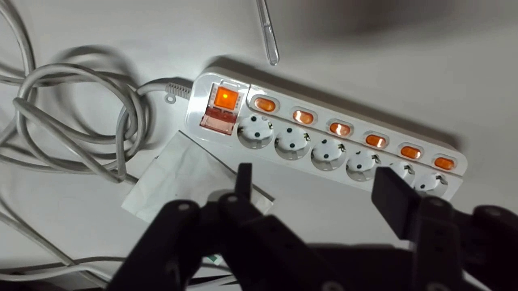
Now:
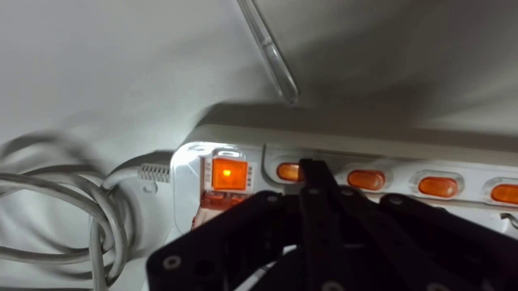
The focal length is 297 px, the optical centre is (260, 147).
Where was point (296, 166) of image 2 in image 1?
[268, 102]
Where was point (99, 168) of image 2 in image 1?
[135, 80]
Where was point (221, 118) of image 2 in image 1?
[226, 65]
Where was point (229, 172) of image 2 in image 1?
[226, 96]
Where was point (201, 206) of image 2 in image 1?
[205, 114]
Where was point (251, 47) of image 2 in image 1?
[255, 24]
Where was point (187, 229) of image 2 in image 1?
[193, 127]
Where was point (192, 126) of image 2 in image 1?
[204, 66]
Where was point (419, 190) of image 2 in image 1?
[331, 130]
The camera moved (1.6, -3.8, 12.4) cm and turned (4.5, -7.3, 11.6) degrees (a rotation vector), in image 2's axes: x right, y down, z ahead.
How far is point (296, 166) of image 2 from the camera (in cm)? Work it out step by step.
Same point in image 1: (268, 102)
Lens distortion: small
Corrected for the turn = (268, 102) rotated by (-4.5, 7.3, -11.6) degrees = (299, 121)
Disparity in y = 121 − 166 = -45 px
Pixels from centre = 121 − 147 = -26 px
Depth = (focal length × move down − pixels from centre × move ahead) ÷ disparity = (297 × (-3.8) − (-26) × 12.4) ÷ (-45) = (-1128.6 − (-322.4)) ÷ (-45) = -806.2 ÷ (-45) = 17.9 cm
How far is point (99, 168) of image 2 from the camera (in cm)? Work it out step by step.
Same point in image 1: (135, 80)
Lens distortion: small
Corrected for the turn = (135, 80) rotated by (-4.5, 7.3, -11.6) degrees = (171, 128)
Disparity in x = 171 − 99 = 72 px
Pixels from centre = 171 − 260 = -89 px
Depth = (focal length × move right − pixels from centre × move ahead) ÷ disparity = (297 × 1.6 − (-89) × 12.4) ÷ 72 = (475.2 − (-1103.6)) ÷ 72 = 1578.8 ÷ 72 = 21.9 cm
